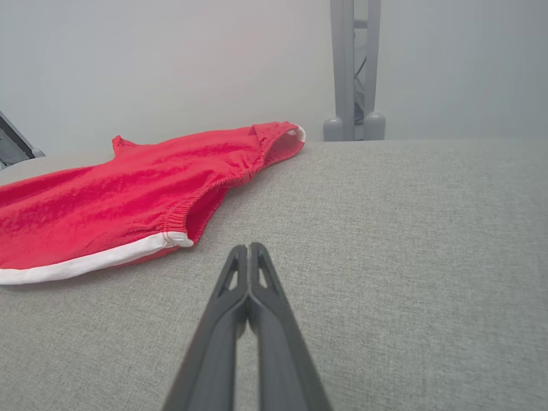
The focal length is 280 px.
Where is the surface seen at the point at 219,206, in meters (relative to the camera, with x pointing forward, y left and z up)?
(0.260, 0.051, -0.001)

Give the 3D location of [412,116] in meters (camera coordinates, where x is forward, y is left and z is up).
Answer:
(0.538, -0.245, 0.158)

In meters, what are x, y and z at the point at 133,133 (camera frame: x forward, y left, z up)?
(0.711, 0.366, 0.189)

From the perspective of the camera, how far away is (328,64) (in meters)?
0.51

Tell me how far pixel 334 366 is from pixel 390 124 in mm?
509

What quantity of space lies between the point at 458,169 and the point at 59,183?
14.98 inches

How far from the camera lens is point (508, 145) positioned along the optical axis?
9.53 inches

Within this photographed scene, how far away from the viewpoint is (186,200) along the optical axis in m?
0.24

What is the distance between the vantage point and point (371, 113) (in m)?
0.55

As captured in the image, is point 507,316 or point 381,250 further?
point 381,250

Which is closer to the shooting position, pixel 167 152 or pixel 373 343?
pixel 373 343

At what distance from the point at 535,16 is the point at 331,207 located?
17.18 inches

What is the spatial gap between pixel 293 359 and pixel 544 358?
5.24 inches

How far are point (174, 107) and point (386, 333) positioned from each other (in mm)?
634

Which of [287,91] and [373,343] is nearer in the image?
[373,343]

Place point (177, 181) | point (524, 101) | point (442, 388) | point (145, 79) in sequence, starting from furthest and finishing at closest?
point (145, 79) → point (524, 101) → point (177, 181) → point (442, 388)

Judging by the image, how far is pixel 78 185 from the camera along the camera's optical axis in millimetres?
266

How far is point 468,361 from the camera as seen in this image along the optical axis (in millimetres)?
128

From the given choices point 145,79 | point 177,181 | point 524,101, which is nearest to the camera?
point 177,181

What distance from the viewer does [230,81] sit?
0.57 m

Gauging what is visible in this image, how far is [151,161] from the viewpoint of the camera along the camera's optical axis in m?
0.29

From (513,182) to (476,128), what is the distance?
1.250 feet

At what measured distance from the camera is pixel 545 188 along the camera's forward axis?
195 mm
